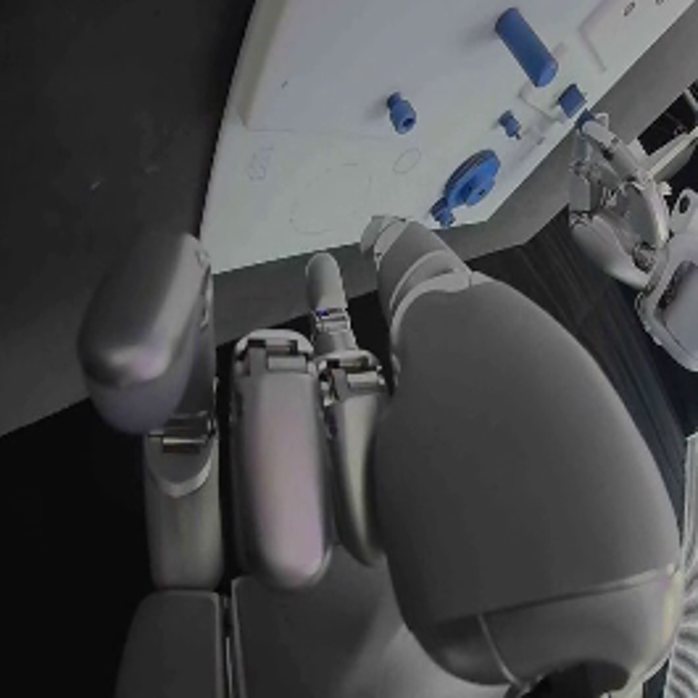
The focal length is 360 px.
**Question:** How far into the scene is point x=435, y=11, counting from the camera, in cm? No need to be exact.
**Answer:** roughly 13 centimetres

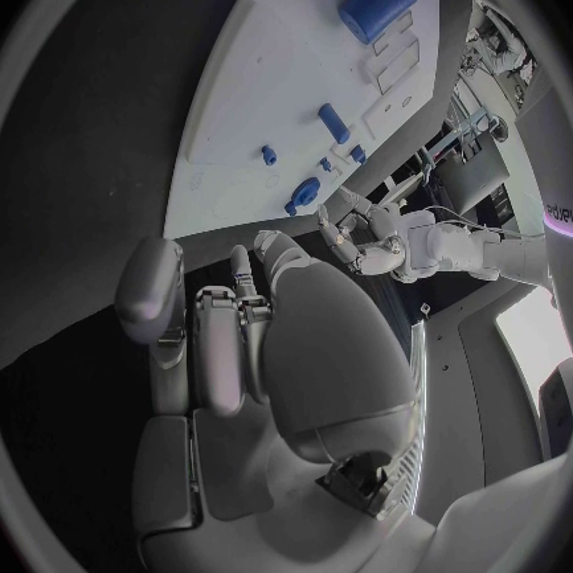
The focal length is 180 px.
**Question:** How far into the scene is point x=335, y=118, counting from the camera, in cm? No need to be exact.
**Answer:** roughly 14 centimetres

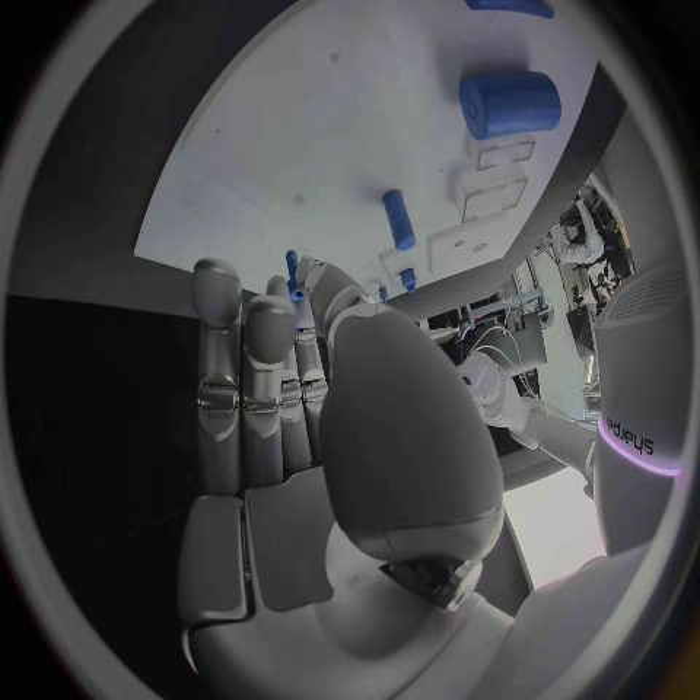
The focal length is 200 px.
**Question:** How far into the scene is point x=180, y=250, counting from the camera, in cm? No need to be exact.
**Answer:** roughly 13 centimetres

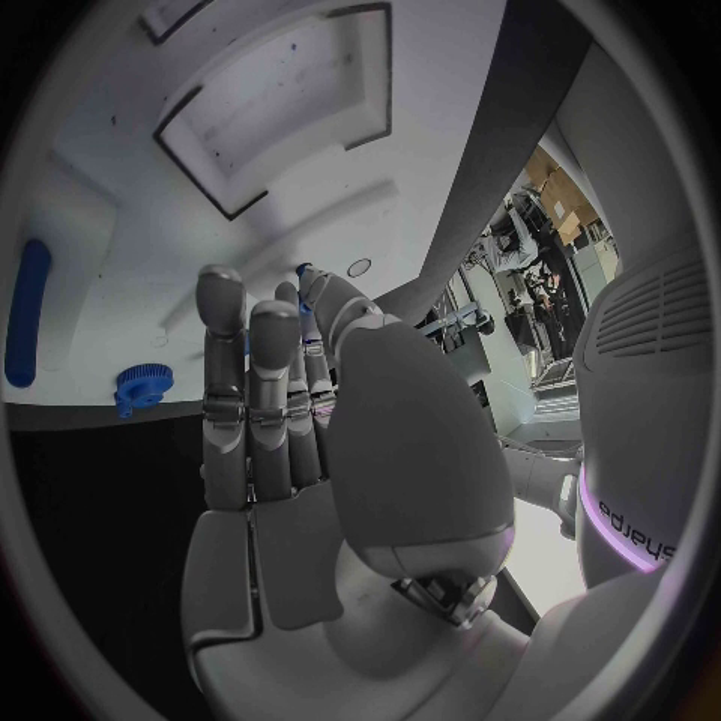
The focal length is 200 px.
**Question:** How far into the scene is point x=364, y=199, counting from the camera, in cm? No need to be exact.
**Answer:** roughly 10 centimetres

